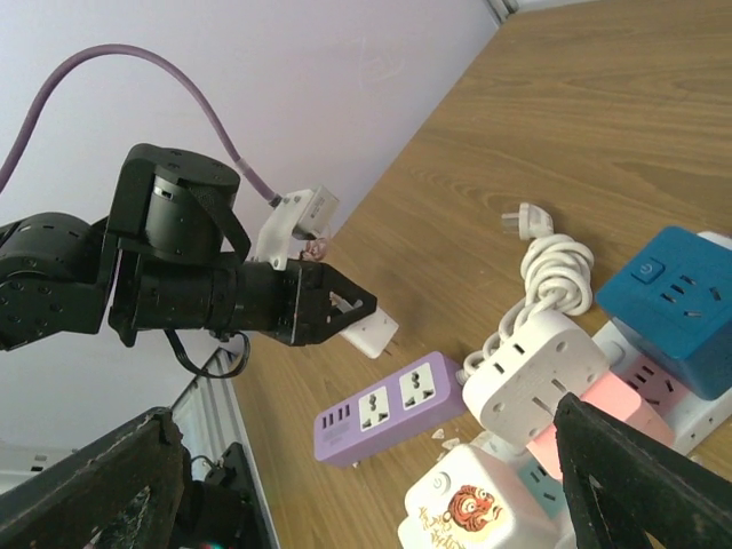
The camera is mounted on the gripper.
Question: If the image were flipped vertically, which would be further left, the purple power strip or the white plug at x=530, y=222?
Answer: The purple power strip

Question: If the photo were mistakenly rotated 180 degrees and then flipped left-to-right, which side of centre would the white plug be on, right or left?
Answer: Right

